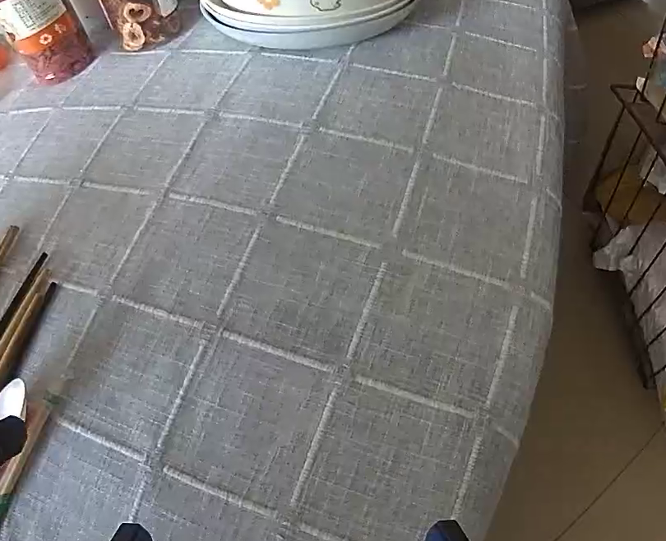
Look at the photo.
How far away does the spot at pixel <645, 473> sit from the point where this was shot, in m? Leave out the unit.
0.432

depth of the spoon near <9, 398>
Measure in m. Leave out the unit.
0.216

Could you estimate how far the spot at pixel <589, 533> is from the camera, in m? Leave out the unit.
0.407

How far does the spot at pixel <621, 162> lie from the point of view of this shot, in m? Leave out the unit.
0.464

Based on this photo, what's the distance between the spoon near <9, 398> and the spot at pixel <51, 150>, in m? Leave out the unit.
0.197

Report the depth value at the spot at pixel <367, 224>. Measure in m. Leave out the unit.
0.272

